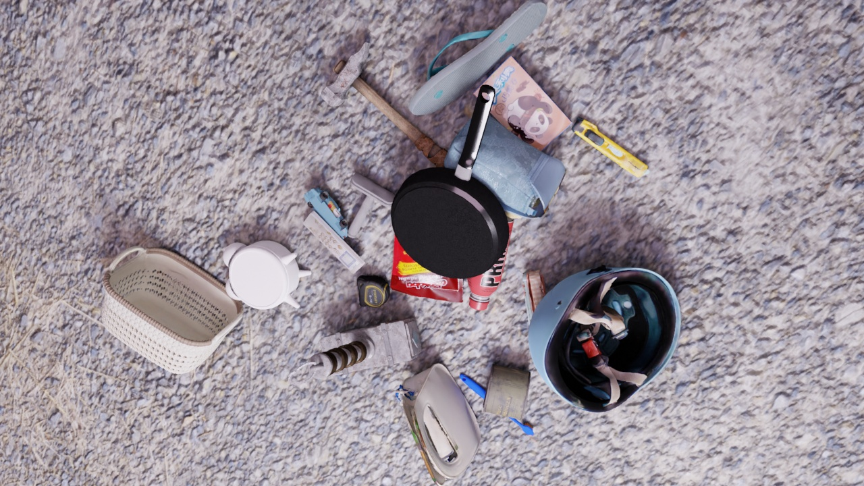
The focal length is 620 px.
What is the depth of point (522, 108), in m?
1.02
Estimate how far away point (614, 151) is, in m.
1.03
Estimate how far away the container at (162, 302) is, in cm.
118.5
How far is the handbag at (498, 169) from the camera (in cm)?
100.9
